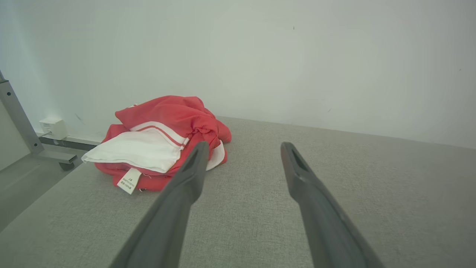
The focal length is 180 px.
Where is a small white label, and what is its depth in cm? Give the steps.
Pixel: (128, 182)
Endpoints: (123, 189), (137, 170)
Size in pixels = sqrt((137 - 123)**2 + (189 - 170)**2) = 24 px
Physical size ~ 3.1 cm
Depth = focal length * physical size / size in pixels = 180 * 3.1 / 24 = 23.2 cm
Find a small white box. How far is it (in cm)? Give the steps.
Pixel: (53, 125)
Endpoints: (50, 118), (57, 139)
Size in pixels = sqrt((57 - 50)**2 + (139 - 118)**2) = 22 px
Physical size ~ 10.1 cm
Depth = focal length * physical size / size in pixels = 180 * 10.1 / 22 = 82.6 cm
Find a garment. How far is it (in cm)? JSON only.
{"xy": [147, 144], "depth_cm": 25.9}
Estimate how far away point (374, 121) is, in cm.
64.1
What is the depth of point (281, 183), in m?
0.282
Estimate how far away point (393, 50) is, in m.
0.534
